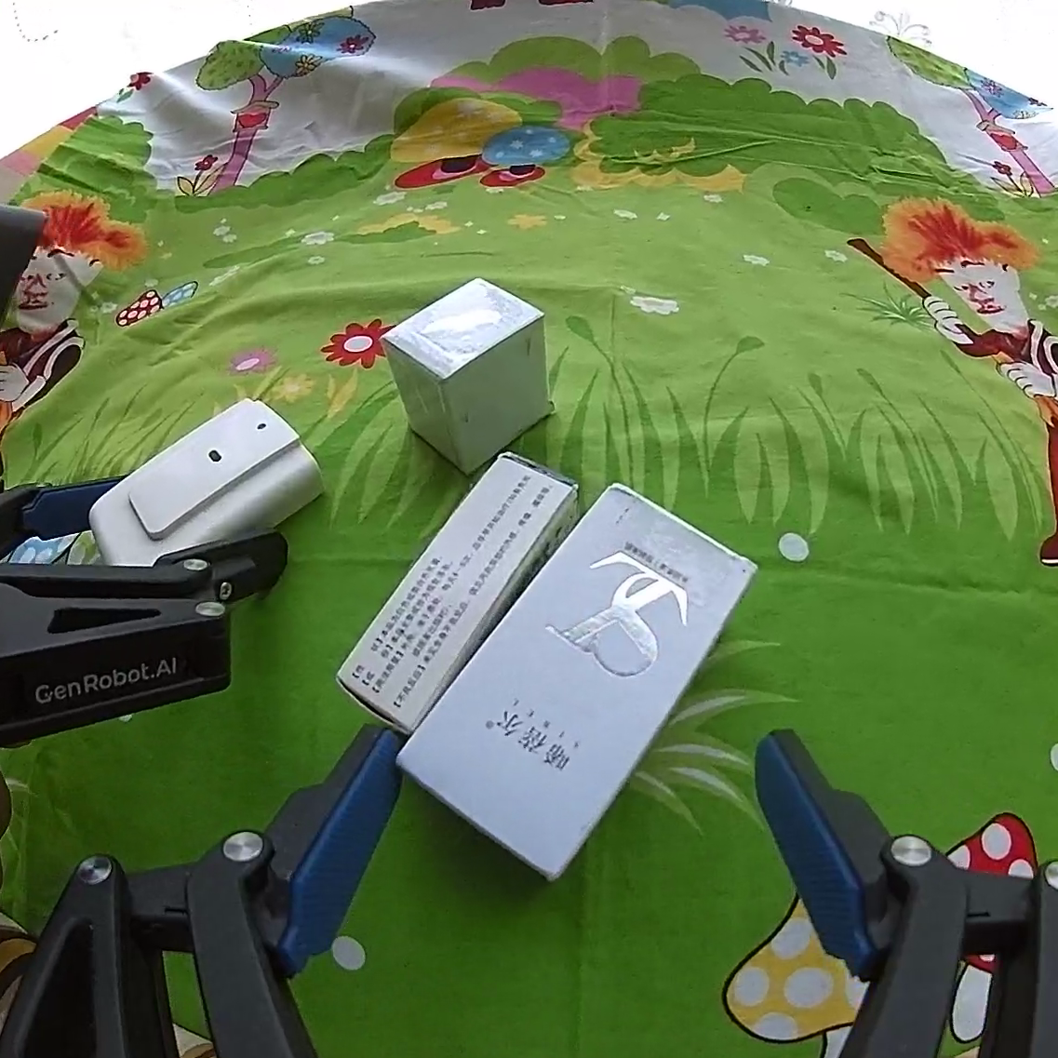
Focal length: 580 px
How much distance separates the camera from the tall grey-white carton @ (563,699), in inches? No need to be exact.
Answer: Maybe 5in.
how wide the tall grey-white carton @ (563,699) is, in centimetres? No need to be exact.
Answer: I'd say 4cm.
